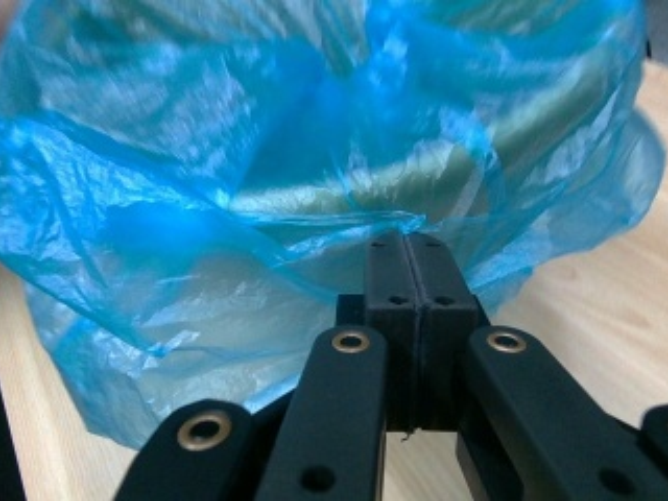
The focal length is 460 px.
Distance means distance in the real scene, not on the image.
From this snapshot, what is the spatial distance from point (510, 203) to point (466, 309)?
3.67 inches

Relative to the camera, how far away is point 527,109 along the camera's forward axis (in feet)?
0.462

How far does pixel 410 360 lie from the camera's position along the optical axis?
0.262 ft

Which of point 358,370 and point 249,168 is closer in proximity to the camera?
point 358,370

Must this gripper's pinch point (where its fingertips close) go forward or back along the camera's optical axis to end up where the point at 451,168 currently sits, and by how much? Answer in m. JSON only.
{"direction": "forward", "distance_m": 0.030}

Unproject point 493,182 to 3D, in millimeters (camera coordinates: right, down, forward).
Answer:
(53, -22, 148)

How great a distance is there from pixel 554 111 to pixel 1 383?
0.388m

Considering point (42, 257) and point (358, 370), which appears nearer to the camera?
point (358, 370)

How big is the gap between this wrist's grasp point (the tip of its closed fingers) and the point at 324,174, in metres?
0.055

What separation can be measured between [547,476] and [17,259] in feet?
0.513

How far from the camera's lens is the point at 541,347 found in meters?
0.069

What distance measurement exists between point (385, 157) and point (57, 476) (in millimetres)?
282

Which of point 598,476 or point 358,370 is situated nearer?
point 598,476

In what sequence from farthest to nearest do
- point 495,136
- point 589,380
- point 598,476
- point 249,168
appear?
point 589,380, point 249,168, point 495,136, point 598,476

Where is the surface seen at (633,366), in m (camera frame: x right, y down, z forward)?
(0.174, 0.067, 0.253)

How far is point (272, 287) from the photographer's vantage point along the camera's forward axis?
14.4cm

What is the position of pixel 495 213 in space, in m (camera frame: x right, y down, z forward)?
(0.057, -0.013, 0.156)

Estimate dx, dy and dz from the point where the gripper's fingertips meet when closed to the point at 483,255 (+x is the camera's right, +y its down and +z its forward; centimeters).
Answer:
(4.0, -0.4, 5.1)

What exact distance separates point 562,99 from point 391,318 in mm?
106

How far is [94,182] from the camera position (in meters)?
0.147

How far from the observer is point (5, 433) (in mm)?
319

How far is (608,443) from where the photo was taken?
0.161ft

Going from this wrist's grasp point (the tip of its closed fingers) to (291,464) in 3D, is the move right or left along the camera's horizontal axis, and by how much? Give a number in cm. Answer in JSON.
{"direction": "left", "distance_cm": 1.9}

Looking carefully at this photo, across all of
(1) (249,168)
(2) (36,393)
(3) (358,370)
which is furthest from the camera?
(2) (36,393)

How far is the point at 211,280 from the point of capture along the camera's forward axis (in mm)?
145

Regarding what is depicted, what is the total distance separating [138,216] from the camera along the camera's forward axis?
146mm

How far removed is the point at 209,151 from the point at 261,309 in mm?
61
